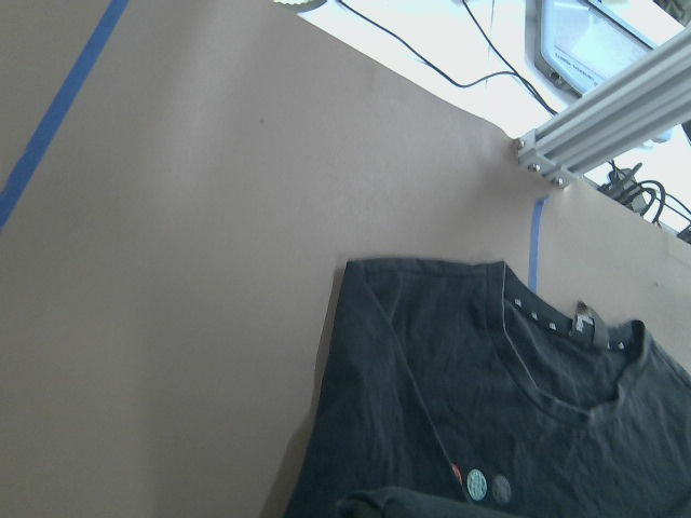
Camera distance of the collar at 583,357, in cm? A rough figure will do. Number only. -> 46
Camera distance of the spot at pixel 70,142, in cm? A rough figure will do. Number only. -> 31
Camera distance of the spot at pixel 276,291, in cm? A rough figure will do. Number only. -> 34
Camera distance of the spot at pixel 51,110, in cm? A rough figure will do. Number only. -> 31
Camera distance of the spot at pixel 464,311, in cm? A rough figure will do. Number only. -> 41
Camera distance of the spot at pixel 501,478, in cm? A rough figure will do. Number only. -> 38
